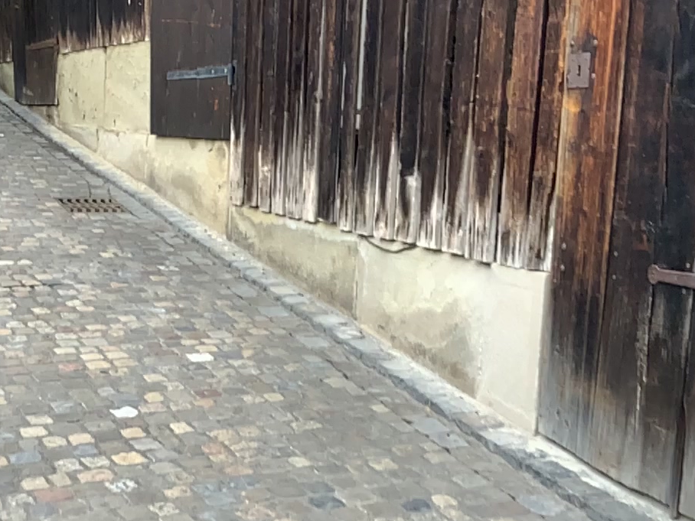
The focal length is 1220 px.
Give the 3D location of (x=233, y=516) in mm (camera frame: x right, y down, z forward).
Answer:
(-312, 707, 3341)

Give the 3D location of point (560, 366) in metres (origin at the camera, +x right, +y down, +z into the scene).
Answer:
(0.67, 0.34, 3.96)

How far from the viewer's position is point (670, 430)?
351 centimetres

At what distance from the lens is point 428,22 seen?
4719 millimetres

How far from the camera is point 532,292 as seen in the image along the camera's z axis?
13.6 feet

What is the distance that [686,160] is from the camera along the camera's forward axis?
346cm

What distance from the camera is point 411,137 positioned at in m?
4.87

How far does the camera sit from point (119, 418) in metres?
4.02

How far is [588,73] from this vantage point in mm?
3830

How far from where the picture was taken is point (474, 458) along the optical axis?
156 inches

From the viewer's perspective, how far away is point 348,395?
4499mm
